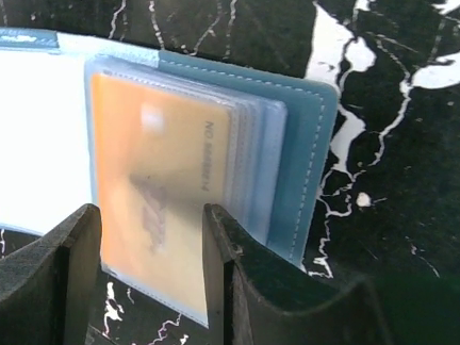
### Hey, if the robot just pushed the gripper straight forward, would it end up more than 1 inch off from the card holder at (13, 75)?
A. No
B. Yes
B

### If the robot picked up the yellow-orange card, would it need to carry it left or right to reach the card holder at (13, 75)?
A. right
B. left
B

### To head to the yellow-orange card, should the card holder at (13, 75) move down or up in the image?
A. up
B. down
B

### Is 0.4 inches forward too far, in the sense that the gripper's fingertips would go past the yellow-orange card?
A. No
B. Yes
A

